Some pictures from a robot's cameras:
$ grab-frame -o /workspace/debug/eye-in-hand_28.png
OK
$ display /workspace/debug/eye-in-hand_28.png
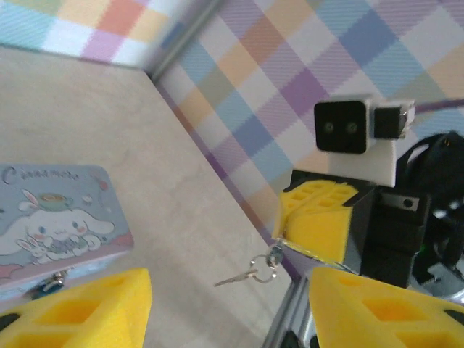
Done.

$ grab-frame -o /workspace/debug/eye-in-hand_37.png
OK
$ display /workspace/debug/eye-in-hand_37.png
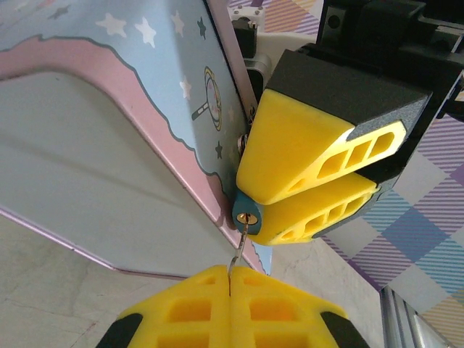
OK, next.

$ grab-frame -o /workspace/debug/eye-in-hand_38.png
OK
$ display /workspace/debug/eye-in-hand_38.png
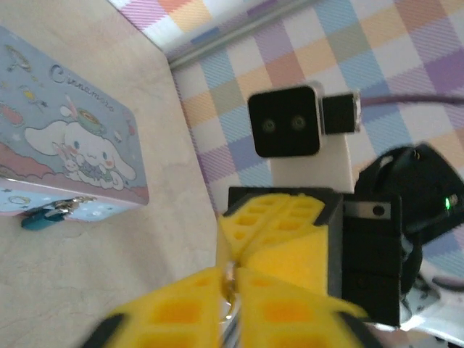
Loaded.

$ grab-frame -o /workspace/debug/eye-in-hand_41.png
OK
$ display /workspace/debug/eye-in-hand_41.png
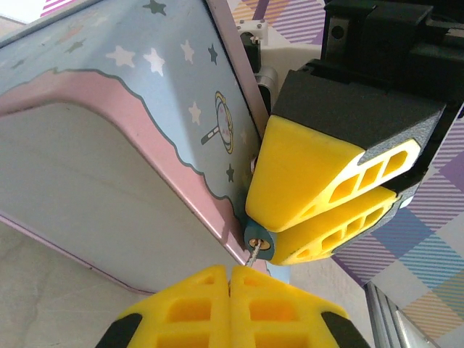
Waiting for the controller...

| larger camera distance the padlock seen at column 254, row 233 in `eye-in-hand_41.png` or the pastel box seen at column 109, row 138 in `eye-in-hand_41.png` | The padlock. |
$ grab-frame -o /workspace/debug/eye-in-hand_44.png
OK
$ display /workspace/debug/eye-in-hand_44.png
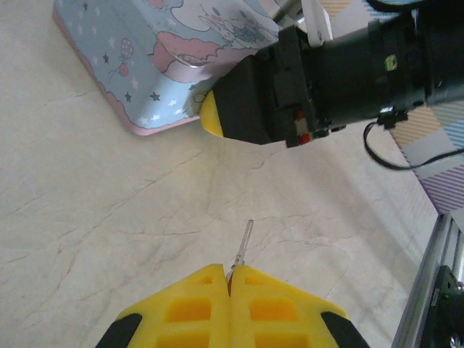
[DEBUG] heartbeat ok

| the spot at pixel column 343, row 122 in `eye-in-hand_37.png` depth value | 86 mm. |
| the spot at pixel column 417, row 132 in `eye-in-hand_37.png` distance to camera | 123 mm. |
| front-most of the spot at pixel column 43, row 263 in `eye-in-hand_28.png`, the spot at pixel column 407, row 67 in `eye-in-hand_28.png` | The spot at pixel column 43, row 263 in `eye-in-hand_28.png`. |
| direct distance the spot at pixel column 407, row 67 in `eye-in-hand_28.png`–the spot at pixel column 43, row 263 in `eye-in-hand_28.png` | 732 mm. |
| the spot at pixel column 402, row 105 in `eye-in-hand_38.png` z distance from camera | 695 mm. |
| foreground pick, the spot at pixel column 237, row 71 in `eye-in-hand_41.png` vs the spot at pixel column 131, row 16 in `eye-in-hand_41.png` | The spot at pixel column 131, row 16 in `eye-in-hand_41.png`. |
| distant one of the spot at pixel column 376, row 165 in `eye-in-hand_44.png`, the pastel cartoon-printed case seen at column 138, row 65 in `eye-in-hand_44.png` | The spot at pixel column 376, row 165 in `eye-in-hand_44.png`. |
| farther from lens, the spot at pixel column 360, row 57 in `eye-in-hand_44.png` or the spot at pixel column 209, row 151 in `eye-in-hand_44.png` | The spot at pixel column 209, row 151 in `eye-in-hand_44.png`. |
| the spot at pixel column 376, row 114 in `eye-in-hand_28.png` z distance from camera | 203 mm. |
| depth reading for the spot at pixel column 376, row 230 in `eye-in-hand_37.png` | 622 mm. |
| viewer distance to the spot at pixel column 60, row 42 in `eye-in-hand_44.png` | 210 mm. |
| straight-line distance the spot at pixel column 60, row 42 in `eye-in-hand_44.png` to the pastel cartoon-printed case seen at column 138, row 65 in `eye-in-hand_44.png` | 87 mm. |
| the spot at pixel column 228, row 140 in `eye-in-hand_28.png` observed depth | 824 mm. |
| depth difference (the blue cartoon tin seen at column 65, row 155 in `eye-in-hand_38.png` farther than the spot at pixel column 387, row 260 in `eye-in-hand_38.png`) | 90 mm. |
